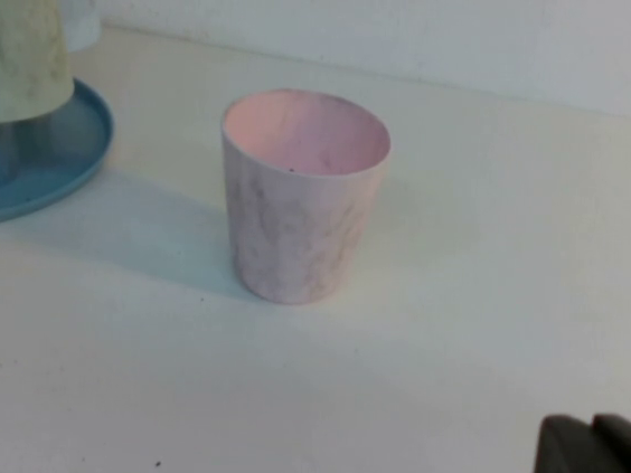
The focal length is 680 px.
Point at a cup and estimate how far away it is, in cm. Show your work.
Pixel: (304, 151)
Edges: (306, 91), (306, 302)
Size in pixels = 302 - 91 = 211 px
Physical size ≈ 10.3 cm
Depth = focal length × physical size / size in pixels = 680 × 10.3 / 211 = 33.2 cm
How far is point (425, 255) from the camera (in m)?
0.39
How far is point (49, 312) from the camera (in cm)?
31.4
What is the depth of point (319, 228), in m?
0.30
